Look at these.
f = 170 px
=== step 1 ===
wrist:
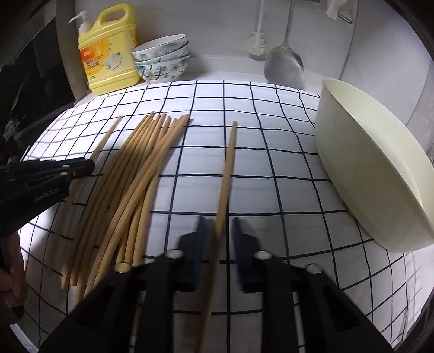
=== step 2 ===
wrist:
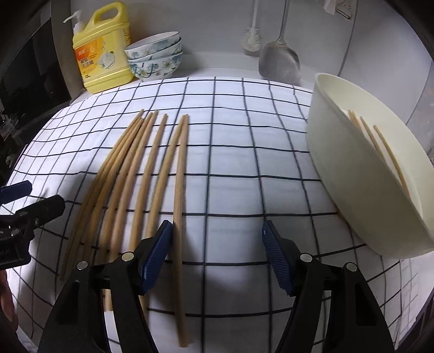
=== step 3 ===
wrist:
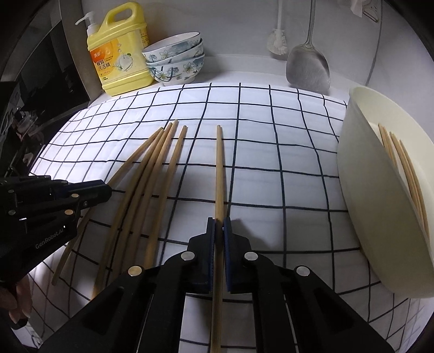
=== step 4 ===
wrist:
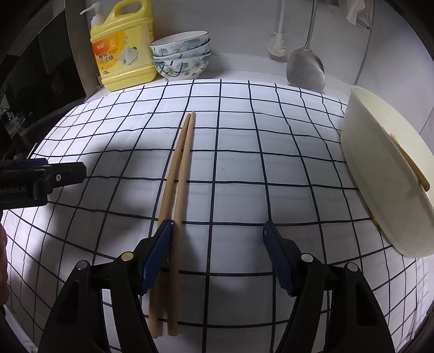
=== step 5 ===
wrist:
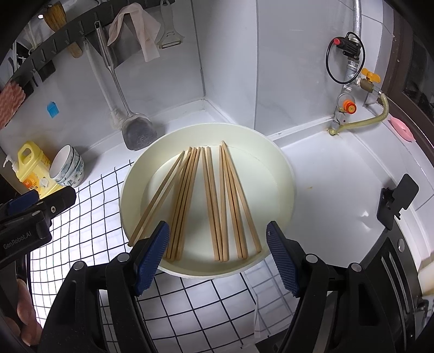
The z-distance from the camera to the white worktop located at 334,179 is 321 millimeters.
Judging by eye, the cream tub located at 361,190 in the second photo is 92 millimeters from the camera.
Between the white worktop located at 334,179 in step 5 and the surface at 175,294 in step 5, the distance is 402 millimeters.
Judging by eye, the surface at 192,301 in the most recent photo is 218 millimeters from the camera.
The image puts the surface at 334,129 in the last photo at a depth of 367 millimeters.
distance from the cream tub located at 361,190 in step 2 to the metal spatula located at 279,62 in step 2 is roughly 296 millimeters
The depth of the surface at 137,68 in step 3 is 256 millimeters.
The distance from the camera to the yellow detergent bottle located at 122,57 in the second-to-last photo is 222 millimeters.
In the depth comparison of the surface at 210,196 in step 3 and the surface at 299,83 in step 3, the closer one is the surface at 210,196 in step 3.
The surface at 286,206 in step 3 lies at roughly 135 millimeters from the camera.
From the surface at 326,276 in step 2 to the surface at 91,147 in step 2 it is 266 millimeters.
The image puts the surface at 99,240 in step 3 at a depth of 122 millimeters.
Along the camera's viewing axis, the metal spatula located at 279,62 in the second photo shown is 251 millimeters out.
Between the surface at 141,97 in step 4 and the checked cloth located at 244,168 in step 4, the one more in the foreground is the checked cloth located at 244,168 in step 4.
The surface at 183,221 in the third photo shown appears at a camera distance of 133 millimeters.
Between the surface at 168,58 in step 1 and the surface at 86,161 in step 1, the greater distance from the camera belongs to the surface at 168,58 in step 1.
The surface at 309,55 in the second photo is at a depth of 288 millimeters.
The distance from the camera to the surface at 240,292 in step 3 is 64 millimeters.
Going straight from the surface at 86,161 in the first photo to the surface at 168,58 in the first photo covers 229 millimeters.
